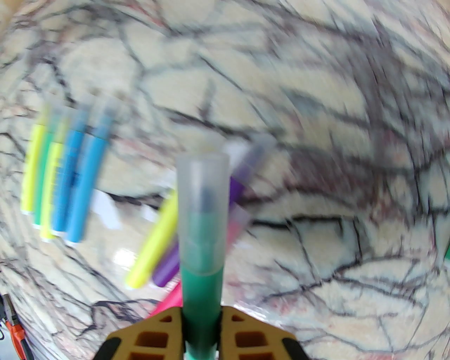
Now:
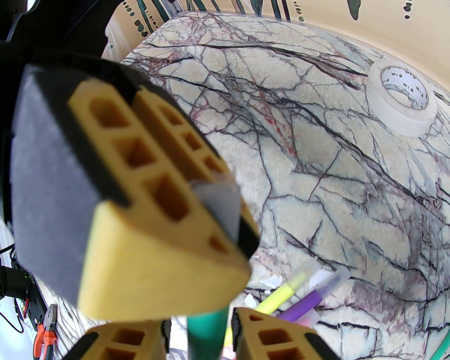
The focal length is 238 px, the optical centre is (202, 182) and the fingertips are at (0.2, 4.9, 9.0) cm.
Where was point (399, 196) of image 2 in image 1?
[321, 32]
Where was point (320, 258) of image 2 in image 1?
[222, 129]
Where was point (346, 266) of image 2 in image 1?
[267, 130]
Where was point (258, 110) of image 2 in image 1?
[118, 2]
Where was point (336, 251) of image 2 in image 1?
[244, 113]
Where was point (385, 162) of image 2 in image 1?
[287, 1]
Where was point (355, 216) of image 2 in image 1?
[261, 65]
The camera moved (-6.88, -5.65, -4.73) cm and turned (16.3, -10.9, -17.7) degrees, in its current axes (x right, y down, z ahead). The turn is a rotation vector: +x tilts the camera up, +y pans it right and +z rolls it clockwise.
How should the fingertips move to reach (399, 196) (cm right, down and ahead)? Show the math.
In image 1: (321, 32)
Lens distortion: too large to triangulate
Estimated depth: about 18.7 cm
Right of the camera: about 21.7 cm
Down from the camera: about 1.6 cm
From the fingertips = (right, down, depth) - fingertips = (21.7, 1.6, 18.7) - (0.2, 4.9, 9.0) = (21.5, -3.3, 9.7) cm
Would closing now pinch that exact spot? no
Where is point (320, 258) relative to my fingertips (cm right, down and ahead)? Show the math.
In image 1: (222, 129)
Lens distortion: too large to triangulate
Estimated depth: about 20.3 cm
Right of the camera: about 11.6 cm
Down from the camera: about 7.6 cm
From the fingertips = (right, down, depth) - fingertips = (11.6, 7.6, 20.3) - (0.2, 4.9, 9.0) = (11.4, 2.7, 11.3) cm
Would closing now pinch that exact spot? no
